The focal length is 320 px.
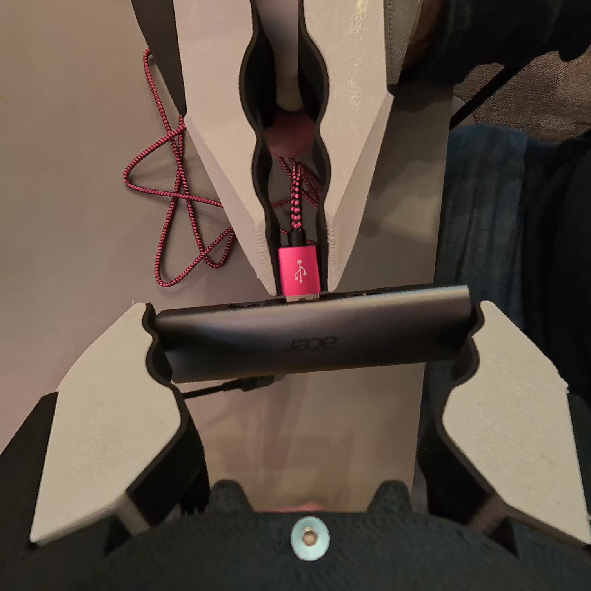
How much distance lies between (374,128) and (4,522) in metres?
0.128

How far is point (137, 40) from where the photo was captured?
261 millimetres

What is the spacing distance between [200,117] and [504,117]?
1.229 metres

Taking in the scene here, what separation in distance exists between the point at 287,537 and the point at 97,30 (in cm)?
34.6

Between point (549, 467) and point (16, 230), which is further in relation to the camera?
point (16, 230)

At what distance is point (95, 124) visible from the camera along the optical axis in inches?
10.27

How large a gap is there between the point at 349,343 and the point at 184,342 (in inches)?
2.30

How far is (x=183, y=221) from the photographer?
26.6 cm

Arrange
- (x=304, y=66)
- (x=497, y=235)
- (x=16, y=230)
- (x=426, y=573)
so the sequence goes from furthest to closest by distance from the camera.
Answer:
(x=497, y=235) > (x=16, y=230) > (x=304, y=66) > (x=426, y=573)

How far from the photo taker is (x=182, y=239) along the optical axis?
0.873 feet

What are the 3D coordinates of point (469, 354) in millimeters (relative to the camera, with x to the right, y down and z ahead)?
(51, 18, 88)

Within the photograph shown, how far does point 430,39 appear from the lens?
0.219 metres

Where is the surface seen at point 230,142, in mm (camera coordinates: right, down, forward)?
(-20, -48, 105)

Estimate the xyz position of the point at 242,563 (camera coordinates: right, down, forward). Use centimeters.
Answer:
(-0.8, 3.9, 4.4)

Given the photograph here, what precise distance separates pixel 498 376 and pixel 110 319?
27.4 centimetres

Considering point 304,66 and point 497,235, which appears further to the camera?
point 497,235

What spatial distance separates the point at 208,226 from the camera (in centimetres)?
26.7

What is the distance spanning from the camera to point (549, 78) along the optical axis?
100.4 cm

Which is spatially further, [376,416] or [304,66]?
[376,416]

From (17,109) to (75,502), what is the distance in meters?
0.312

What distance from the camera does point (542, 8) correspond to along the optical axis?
209 millimetres

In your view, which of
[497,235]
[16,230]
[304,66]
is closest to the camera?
[304,66]

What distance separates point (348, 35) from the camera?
0.339 feet
